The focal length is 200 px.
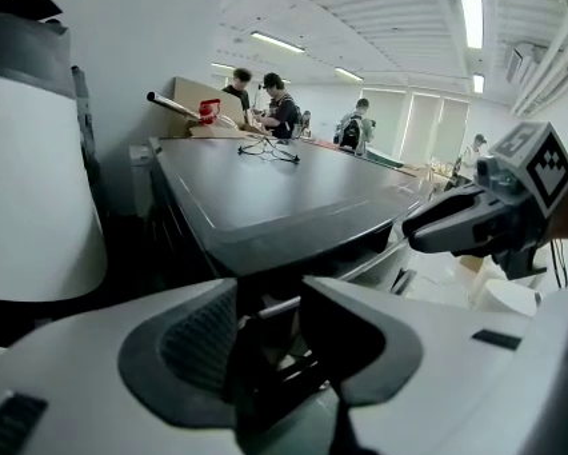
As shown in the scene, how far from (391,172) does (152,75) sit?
1.46 metres

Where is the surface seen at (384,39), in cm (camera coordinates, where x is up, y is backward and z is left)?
(312.4, -233.1, -184.7)

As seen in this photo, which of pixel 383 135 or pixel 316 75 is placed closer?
pixel 316 75

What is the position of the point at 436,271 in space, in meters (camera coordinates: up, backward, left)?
(-0.602, -2.174, -1.831)

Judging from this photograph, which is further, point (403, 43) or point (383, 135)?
point (383, 135)

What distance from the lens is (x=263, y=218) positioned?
0.20m

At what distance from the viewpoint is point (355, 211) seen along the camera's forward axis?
24.4 centimetres

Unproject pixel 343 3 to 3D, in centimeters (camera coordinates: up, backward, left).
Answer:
(285.4, -157.5, -86.4)

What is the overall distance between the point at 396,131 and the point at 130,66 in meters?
6.18

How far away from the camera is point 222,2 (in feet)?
5.58

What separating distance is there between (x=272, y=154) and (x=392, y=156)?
19.987ft

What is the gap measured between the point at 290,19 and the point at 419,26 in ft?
6.66

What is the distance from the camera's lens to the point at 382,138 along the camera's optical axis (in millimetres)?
5200

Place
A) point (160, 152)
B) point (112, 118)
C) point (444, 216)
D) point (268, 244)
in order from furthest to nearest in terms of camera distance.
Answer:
point (112, 118), point (160, 152), point (444, 216), point (268, 244)

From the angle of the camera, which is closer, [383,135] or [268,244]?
[268,244]

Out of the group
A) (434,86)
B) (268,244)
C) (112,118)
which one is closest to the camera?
(268,244)

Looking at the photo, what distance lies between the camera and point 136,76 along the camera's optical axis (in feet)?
2.74

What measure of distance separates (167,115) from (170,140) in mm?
1025

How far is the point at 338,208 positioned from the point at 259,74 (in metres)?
5.72

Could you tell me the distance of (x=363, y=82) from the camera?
4.63 meters

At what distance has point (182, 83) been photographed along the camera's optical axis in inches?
40.32

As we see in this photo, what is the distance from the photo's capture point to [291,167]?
38.2cm

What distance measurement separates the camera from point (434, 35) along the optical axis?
1.73 meters
